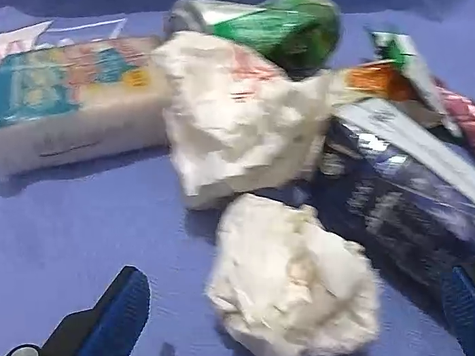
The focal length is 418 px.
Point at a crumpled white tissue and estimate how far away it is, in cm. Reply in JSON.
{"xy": [293, 285], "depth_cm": 12.9}
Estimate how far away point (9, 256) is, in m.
0.146
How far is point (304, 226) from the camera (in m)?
0.142
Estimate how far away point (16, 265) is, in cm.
14.4
